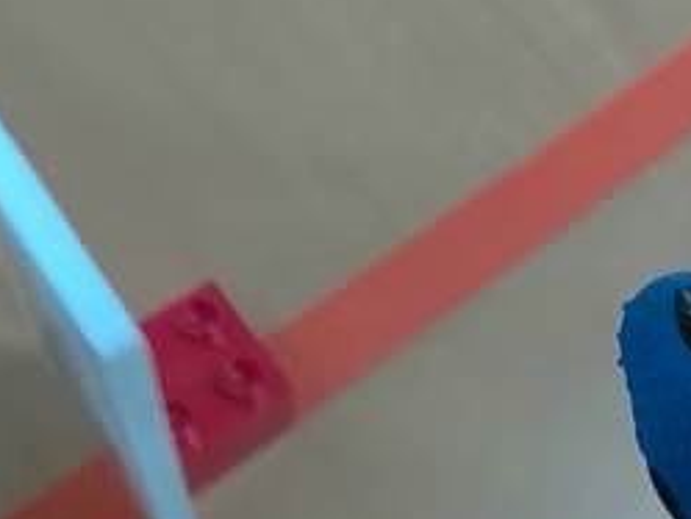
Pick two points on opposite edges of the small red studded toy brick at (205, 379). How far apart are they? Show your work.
Actual size ≈ 3.7 cm
Edges: (163, 308), (250, 453)
Size in the image = √((250 - 163)² + (453 - 308)²) = 169 px
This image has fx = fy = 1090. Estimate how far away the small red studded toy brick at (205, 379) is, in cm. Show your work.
Depth = focal length · actual size / size in the image = 1090 · 3.7 / 169 = 23.9 cm
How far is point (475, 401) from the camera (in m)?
0.237
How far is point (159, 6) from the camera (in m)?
0.282
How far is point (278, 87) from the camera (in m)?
0.271
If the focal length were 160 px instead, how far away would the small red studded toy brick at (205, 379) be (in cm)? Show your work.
Depth = focal length · actual size / size in the image = 160 · 3.7 / 169 = 3.5 cm
